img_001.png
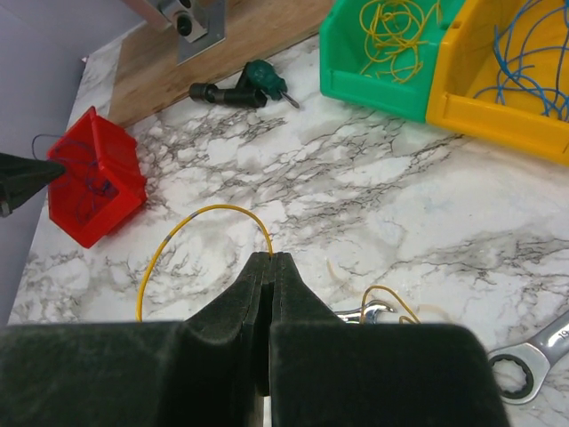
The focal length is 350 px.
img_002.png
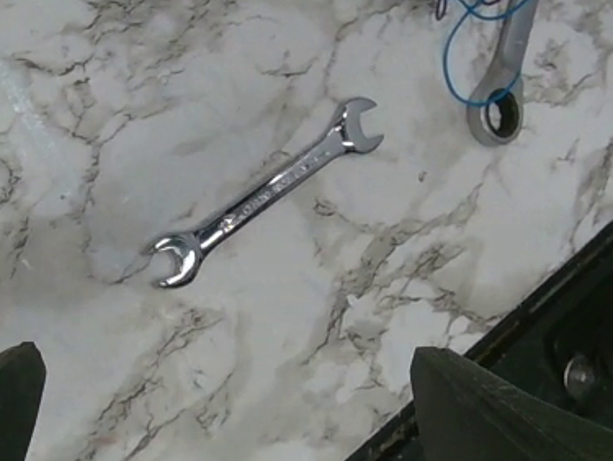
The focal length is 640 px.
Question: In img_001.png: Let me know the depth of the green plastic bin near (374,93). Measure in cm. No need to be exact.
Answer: 33

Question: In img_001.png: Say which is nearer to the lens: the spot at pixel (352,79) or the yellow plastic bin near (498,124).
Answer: yellow plastic bin near (498,124)

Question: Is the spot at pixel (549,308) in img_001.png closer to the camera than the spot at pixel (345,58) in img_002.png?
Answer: yes

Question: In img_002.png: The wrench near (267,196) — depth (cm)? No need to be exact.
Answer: 31

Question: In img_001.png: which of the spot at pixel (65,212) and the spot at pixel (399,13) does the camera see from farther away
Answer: spot at pixel (65,212)

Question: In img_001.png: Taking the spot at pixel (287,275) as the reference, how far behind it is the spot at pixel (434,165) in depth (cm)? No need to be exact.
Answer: 21

